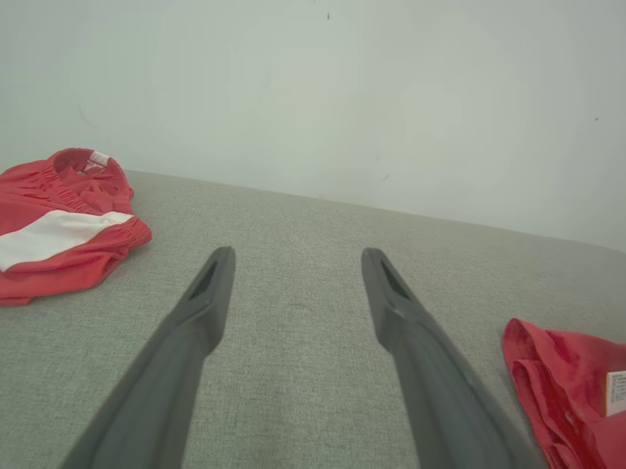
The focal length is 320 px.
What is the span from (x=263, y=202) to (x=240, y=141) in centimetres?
23.3

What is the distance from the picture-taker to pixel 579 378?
222 mm

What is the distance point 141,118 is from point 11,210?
1.266 ft

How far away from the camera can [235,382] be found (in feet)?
0.612

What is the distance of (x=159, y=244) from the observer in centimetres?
28.0

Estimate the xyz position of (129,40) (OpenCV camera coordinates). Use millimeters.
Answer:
(-299, -320, 493)

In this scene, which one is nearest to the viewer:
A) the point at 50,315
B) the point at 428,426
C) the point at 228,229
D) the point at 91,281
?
the point at 428,426

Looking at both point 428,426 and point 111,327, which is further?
point 111,327

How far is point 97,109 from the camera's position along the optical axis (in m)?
0.532

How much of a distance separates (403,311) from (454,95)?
2.076 ft

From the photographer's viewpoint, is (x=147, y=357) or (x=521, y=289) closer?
(x=147, y=357)

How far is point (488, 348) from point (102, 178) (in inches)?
16.24

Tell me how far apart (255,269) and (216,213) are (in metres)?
0.111

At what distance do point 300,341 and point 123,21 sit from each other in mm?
574

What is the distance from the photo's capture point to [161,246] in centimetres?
27.8

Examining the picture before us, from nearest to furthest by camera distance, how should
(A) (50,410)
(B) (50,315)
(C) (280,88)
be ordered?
(A) (50,410) < (B) (50,315) < (C) (280,88)

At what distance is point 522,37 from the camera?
0.569m

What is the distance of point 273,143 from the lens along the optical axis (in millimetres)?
599

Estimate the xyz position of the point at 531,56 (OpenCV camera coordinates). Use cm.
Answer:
(38.8, -31.8, 58.5)

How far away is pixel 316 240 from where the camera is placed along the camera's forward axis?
0.341 m

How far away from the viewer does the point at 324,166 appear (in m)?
0.632

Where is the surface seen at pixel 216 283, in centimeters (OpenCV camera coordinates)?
(-2.7, 1.4, 8.7)

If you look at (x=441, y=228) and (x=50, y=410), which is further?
(x=441, y=228)
